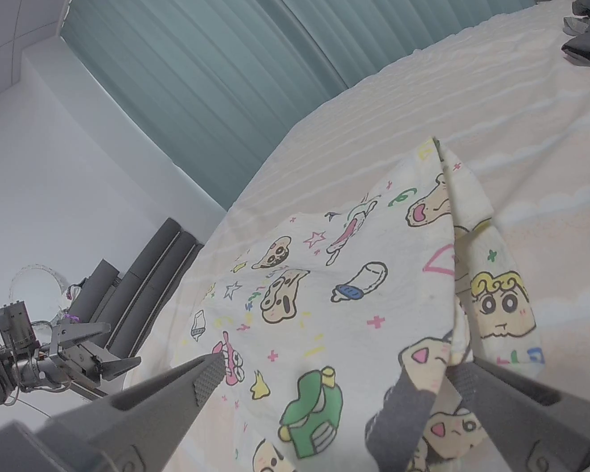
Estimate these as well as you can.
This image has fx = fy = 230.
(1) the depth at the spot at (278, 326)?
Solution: 0.15 m
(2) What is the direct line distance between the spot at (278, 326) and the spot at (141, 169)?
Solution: 2.30 m
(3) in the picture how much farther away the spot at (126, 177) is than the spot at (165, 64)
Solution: 0.34 m
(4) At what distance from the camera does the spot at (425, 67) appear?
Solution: 0.51 m
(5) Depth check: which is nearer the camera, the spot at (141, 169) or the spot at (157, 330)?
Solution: the spot at (157, 330)
